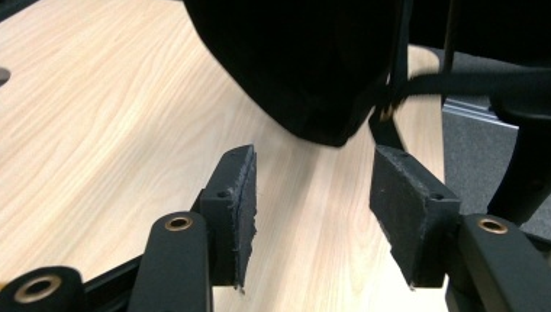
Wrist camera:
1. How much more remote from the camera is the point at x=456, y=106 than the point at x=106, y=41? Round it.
About 36 inches.
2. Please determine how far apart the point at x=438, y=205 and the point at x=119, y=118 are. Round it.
They're about 13 inches apart.
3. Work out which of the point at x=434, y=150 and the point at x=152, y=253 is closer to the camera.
The point at x=152, y=253 is nearer.
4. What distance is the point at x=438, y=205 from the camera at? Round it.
Maybe 3 inches.
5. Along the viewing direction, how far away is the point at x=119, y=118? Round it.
13 inches.
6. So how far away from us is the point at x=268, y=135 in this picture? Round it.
That's 13 inches.
